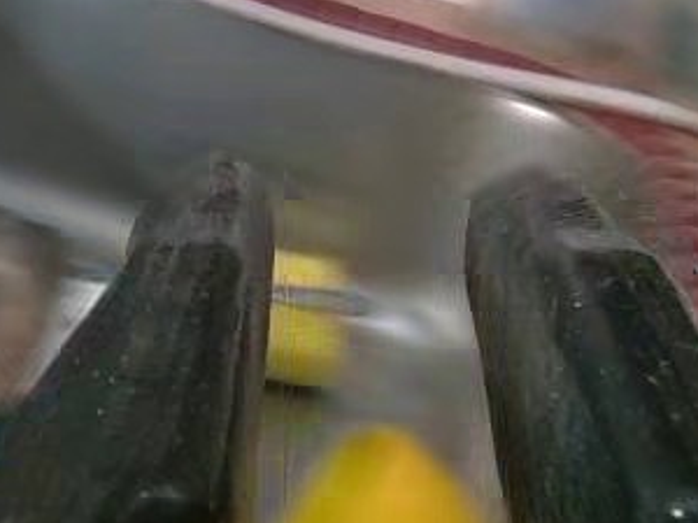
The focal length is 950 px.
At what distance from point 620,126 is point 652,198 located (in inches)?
2.19

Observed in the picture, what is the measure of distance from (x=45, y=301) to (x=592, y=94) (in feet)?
0.792

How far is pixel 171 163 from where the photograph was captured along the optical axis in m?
0.463

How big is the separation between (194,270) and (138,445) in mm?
17

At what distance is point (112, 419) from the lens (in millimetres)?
62

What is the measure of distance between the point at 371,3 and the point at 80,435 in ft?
1.375

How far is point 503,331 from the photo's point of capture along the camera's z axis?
0.280 feet

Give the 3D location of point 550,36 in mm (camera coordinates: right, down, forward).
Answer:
(93, -105, 435)

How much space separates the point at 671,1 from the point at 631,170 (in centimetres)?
7.5

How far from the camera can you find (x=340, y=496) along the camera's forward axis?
0.266 metres

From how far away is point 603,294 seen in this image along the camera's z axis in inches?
2.93

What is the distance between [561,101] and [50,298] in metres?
0.230

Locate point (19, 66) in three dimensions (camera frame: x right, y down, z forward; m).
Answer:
(-0.163, -0.097, 0.450)

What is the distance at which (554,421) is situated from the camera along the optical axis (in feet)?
0.239

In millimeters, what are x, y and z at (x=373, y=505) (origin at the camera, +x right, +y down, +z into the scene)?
(6, 63, 256)

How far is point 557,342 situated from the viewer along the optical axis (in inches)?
2.90

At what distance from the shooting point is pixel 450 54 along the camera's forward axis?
0.420 meters

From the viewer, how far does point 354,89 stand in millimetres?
428
